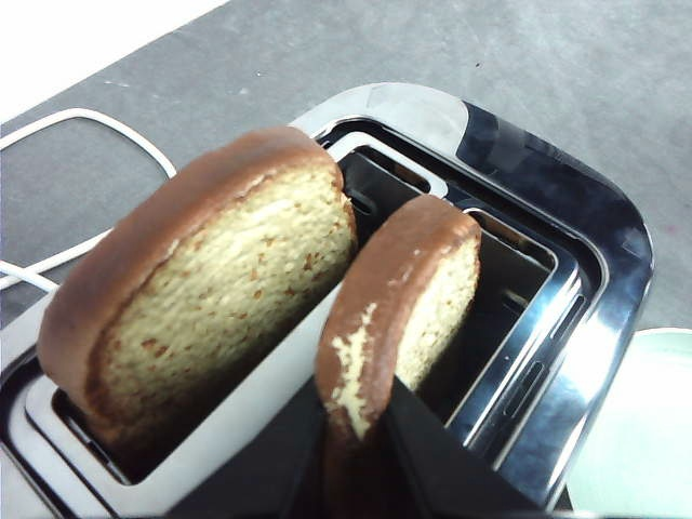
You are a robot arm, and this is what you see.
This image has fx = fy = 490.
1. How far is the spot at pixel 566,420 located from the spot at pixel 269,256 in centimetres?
10.0 centimetres
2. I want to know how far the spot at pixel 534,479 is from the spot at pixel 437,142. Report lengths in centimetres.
12.9 centimetres
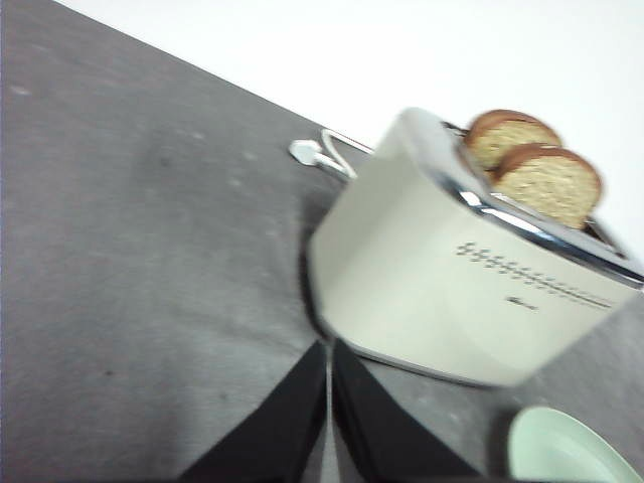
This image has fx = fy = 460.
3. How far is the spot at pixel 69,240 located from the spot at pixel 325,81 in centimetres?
51.4 centimetres
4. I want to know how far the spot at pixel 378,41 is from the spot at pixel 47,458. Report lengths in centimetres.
67.7 centimetres
